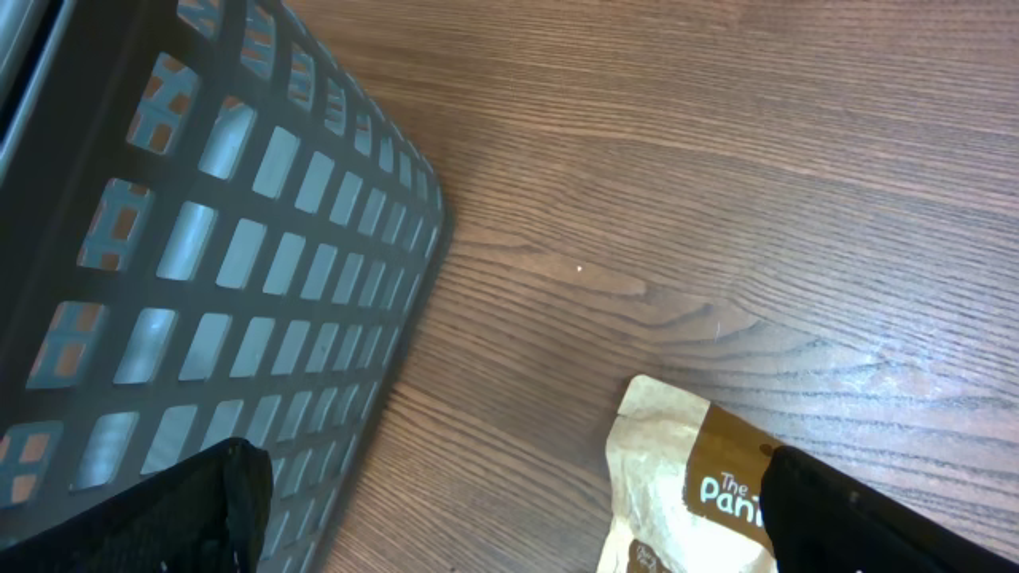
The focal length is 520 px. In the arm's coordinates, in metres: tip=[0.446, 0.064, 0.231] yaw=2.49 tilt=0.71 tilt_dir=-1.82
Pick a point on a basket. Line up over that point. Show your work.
Basket: pixel (191, 287)
Going straight down, the gripper lands at: (627, 412)
Offset right in the picture ≈ -0.122 m
Offset up in the picture ≈ 0.046 m
Picture right, in the arm's axes = (cos(yaw), sin(yaw)) = (cos(2.49), sin(2.49)) = (-0.795, 0.606)
Picture up, in the arm's axes = (-sin(yaw), cos(yaw)) = (-0.606, -0.795)
Move = offset right · picture right + offset up · picture up = -0.122 · (-0.795, 0.606) + 0.046 · (-0.606, -0.795) = (0.069, -0.111) m
Target = tip + move = (0.446, 0.064) + (0.069, -0.111) = (0.515, -0.047) m
Distance to move = √(0.069² + (-0.111)²) = 0.131 m
Already lined up (within 0.02 m)? 0.131 ≥ 0.02, so no
